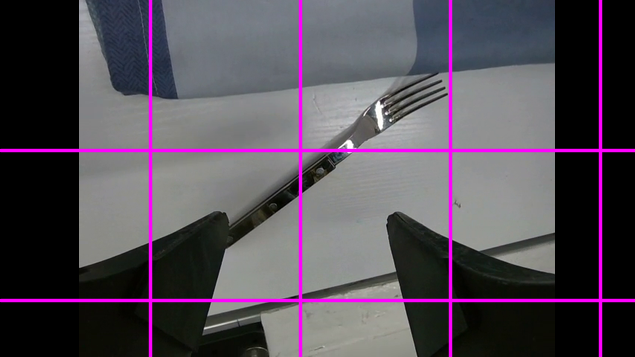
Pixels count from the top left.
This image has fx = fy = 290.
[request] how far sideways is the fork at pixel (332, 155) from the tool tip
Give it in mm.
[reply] 16 millimeters to the right
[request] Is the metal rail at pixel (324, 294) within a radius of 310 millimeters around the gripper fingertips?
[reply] yep
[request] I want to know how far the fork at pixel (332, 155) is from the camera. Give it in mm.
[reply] 226 millimeters
